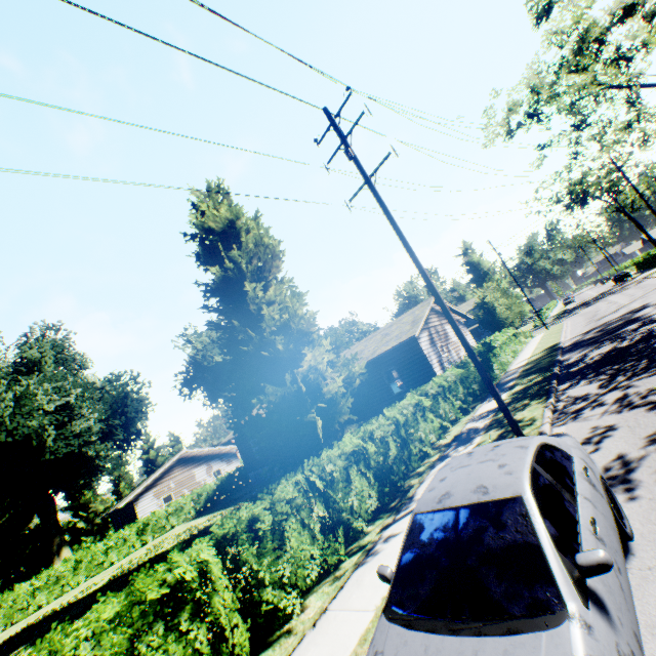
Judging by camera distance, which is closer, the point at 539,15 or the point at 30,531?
the point at 539,15

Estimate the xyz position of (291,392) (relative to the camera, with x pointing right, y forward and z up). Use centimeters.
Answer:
(-188, 1691, -330)

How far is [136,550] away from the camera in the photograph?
24812mm

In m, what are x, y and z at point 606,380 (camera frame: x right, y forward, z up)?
(8.75, 10.31, -1.66)

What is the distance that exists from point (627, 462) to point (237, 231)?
20.8 metres

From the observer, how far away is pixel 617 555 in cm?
317

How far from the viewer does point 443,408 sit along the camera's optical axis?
14.2 m

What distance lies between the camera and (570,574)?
8.23ft

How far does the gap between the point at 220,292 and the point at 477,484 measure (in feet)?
62.8

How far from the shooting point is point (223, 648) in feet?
16.1

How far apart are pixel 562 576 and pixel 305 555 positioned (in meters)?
5.30

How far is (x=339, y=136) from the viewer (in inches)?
427

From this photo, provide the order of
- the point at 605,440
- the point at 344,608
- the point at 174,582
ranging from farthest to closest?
the point at 605,440 → the point at 344,608 → the point at 174,582

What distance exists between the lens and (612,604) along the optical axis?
248cm

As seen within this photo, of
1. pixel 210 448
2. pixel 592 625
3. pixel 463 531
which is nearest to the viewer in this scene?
pixel 592 625

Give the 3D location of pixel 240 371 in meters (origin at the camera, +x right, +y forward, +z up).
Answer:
(-5.14, 19.23, -2.55)

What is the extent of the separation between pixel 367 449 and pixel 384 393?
10.9 m

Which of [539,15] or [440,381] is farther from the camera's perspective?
[539,15]

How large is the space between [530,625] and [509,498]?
41.0 inches

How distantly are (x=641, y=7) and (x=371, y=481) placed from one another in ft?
96.4

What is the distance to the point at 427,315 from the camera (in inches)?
866

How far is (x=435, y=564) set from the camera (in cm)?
314

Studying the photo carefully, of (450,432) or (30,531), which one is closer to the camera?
(450,432)
